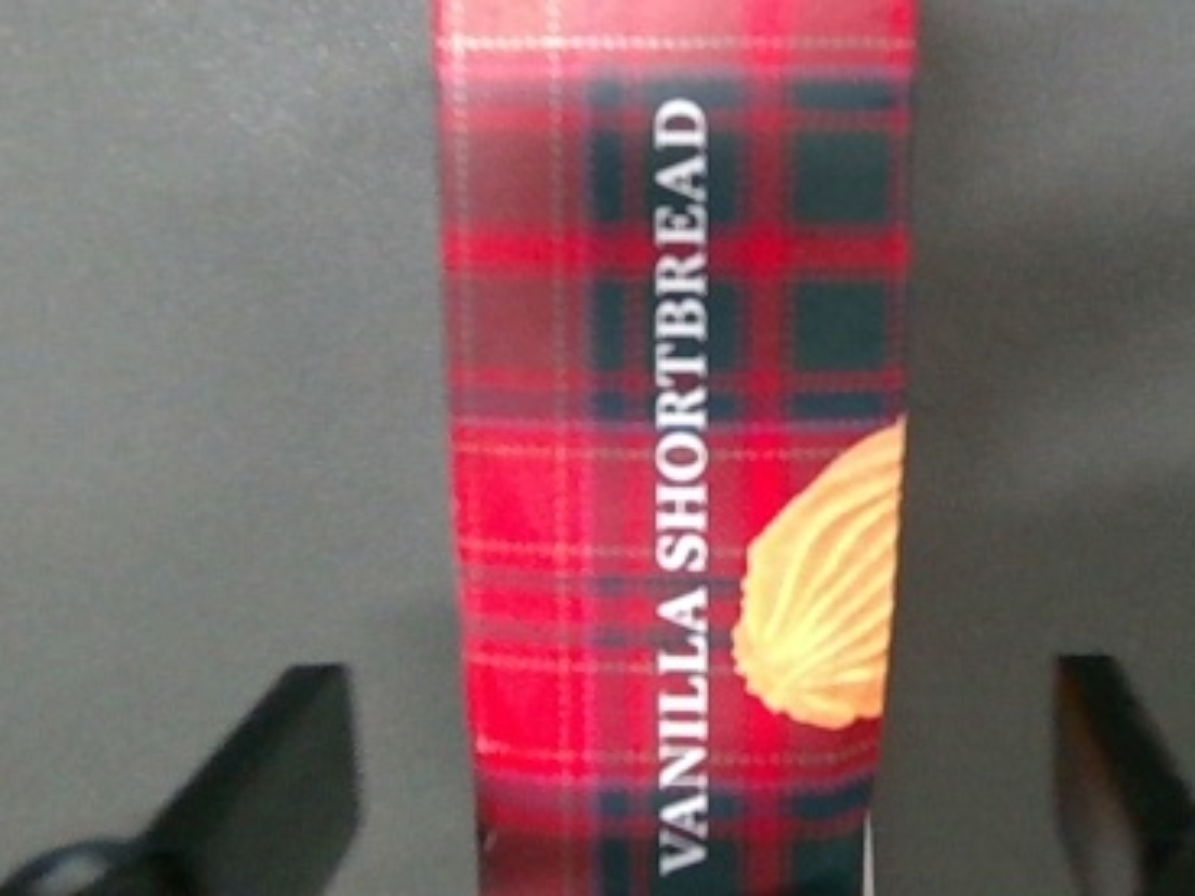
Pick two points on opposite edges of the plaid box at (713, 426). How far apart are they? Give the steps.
Physical size ≈ 3.7 cm
Opposite edges: (452, 426), (878, 426)
Size in the image = 878 - 452 = 426 px
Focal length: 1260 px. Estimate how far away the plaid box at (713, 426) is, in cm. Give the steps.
Distance from the camera = focal length · physical size / size in the image = 1260 · 3.7 / 426 = 10.9 cm
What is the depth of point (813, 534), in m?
0.111
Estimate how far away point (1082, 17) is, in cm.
19.8
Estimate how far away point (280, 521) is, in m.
0.210
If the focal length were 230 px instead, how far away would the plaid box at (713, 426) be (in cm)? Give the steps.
Distance from the camera = focal length · physical size / size in the image = 230 · 3.7 / 426 = 2.0 cm
